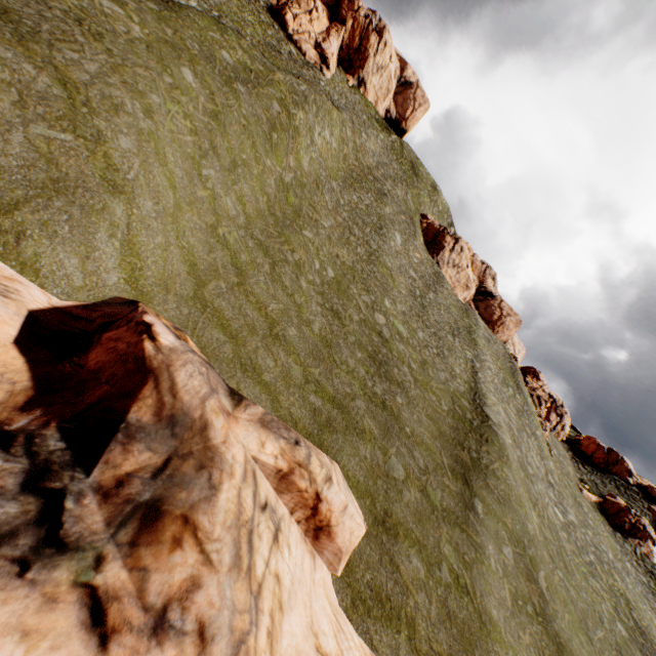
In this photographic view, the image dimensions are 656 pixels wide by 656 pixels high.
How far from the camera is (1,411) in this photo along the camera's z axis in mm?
6527

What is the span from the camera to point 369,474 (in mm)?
15438

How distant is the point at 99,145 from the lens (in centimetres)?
1129

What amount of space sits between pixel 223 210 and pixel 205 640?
17.5m

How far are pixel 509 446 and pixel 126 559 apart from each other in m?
29.6

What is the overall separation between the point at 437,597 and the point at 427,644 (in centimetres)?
182

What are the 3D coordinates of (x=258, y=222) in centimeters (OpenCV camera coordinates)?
(-441, -670, 2092)

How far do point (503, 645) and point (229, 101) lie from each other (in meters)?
32.3

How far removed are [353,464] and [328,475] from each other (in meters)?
4.92

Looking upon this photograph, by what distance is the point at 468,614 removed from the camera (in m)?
13.5

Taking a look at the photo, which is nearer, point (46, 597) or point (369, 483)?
point (46, 597)

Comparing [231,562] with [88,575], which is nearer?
[88,575]

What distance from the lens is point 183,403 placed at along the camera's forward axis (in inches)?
312

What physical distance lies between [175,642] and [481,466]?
21935mm

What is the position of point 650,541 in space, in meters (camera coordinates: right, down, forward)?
(38.05, 25.23, 38.72)

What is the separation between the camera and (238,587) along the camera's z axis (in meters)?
6.36

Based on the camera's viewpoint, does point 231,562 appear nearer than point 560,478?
Yes

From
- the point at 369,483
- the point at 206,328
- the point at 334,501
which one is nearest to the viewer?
the point at 334,501

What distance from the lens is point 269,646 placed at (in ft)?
21.1

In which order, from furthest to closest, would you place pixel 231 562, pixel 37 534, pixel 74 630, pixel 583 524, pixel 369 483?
pixel 583 524, pixel 369 483, pixel 231 562, pixel 37 534, pixel 74 630

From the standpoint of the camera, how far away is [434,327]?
1380 inches

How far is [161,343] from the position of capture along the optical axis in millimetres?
8156

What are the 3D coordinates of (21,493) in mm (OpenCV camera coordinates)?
(-5162, 2784, 5516)
